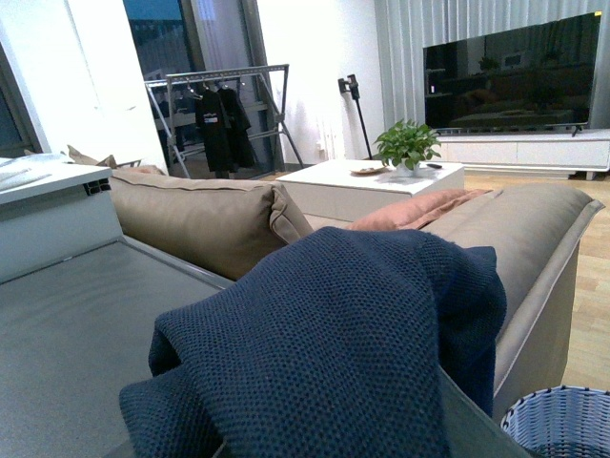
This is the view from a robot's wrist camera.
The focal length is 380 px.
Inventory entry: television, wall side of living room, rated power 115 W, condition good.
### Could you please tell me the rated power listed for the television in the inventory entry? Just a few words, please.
115 W

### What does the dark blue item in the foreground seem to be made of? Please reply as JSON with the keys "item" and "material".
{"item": "dark blue item in the foreground", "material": "fabric"}

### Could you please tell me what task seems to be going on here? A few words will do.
Handling a dark blue cloth

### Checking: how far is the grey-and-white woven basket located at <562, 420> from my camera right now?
Approximately 76.9 cm.

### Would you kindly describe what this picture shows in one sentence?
A dark blue cloth is held up close to the camera in a bright living room with a beige sofa, a white table with a green plant, a large television and a rack with dark clothes hanging on it.

